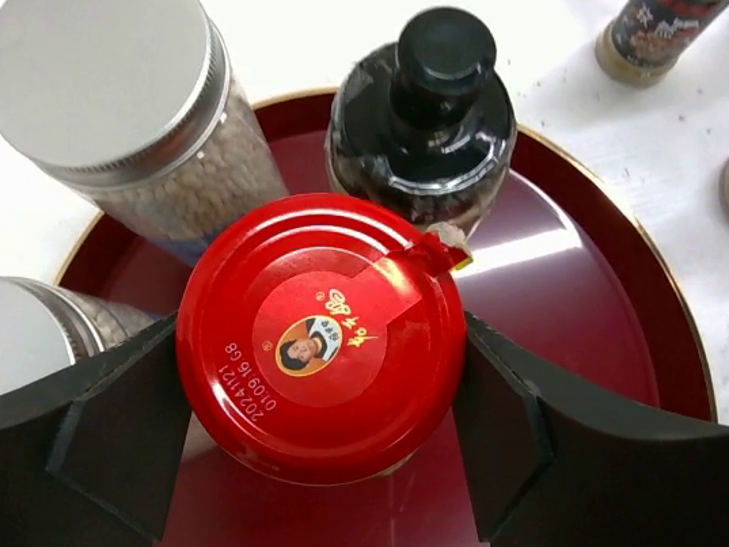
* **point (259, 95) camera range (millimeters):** 285
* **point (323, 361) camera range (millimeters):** 110
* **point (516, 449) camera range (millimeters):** 89
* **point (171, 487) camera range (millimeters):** 123
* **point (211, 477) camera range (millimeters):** 244
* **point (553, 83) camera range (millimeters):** 286
